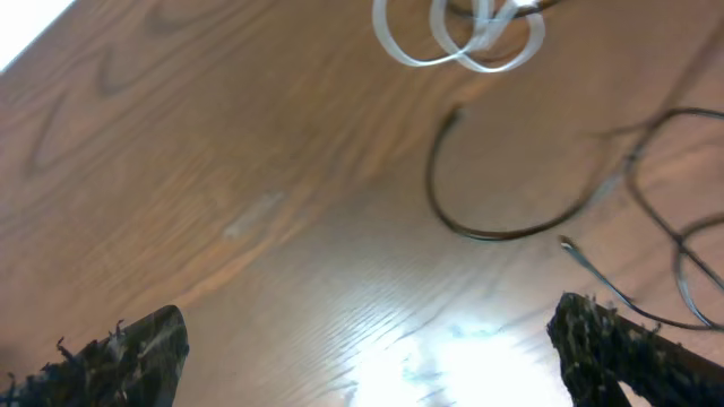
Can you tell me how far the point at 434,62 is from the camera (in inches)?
14.55

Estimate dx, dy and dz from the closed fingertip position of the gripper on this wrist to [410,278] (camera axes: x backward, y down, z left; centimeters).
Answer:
(-30.1, 4.8, -5.6)

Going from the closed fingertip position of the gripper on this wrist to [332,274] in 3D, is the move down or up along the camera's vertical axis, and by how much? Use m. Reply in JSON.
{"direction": "down", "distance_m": 0.045}

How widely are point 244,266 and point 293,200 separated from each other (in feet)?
0.312

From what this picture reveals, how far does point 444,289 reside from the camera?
39.3 centimetres

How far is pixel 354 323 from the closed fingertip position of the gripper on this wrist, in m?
0.329

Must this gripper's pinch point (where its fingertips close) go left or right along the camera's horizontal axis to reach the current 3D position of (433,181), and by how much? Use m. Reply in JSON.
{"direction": "right", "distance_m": 0.079}

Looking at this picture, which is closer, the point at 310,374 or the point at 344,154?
the point at 344,154

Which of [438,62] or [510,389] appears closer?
[438,62]

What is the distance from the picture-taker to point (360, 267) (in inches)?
15.76

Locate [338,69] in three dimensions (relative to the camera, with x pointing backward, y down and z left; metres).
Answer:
(-0.380, -0.137, 0.020)

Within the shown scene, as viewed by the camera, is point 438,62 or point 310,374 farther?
point 310,374

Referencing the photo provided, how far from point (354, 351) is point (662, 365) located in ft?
1.247

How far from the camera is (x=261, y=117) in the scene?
15.52 inches

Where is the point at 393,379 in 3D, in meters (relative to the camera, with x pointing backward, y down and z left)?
(-0.411, 0.200, -0.039)

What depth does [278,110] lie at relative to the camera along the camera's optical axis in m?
0.391

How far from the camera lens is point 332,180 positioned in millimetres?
393

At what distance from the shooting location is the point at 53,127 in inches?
16.55

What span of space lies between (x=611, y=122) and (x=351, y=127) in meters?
0.258

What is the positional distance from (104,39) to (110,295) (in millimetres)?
296

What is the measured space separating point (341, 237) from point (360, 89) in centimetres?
15.8

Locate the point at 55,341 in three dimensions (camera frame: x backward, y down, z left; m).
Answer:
(-0.451, 0.174, 0.375)

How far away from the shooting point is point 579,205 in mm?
369

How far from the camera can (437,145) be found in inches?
14.88

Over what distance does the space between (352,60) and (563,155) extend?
0.769ft
